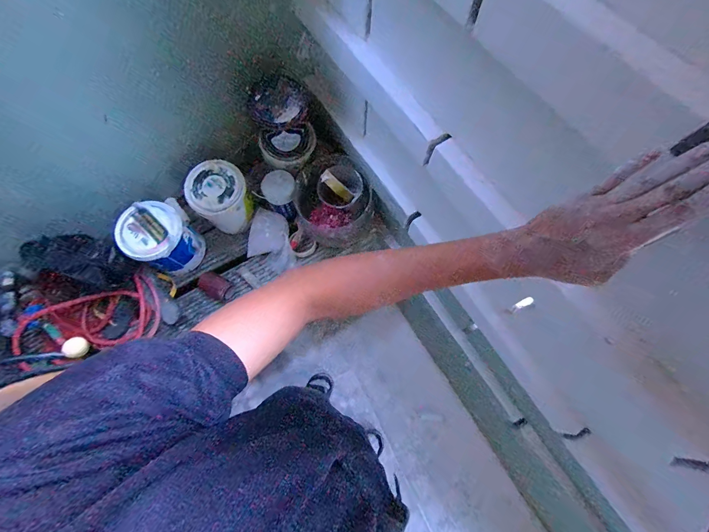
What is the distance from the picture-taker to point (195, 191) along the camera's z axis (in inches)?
39.77

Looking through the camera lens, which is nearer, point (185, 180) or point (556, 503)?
point (185, 180)

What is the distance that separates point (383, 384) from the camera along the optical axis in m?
1.500

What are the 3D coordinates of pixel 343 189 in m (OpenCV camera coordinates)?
(-0.034, -0.243, 1.021)

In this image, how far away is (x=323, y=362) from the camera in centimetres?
152.7

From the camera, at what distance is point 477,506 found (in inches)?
51.72

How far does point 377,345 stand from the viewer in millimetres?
1545

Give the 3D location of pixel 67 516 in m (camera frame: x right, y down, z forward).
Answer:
(-0.479, 0.417, 0.534)

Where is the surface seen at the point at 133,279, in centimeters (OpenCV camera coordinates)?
(-68.4, 4.1, 99.0)

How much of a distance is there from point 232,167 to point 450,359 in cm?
119.0

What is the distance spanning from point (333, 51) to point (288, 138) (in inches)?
10.83

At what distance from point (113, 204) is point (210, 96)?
43.1 cm

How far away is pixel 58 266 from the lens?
929 millimetres

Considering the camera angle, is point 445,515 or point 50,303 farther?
point 445,515

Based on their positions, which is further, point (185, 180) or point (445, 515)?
point (445, 515)

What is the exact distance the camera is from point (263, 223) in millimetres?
1137

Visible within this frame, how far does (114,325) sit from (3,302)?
0.276 m

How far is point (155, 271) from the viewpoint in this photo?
1023 millimetres

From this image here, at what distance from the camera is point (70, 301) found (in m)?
0.971

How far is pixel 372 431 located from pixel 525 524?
0.661m

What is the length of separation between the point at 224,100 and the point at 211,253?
0.511 m

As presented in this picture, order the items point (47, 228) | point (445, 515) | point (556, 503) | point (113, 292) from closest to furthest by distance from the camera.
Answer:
point (47, 228)
point (113, 292)
point (556, 503)
point (445, 515)

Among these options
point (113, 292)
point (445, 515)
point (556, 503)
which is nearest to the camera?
point (113, 292)
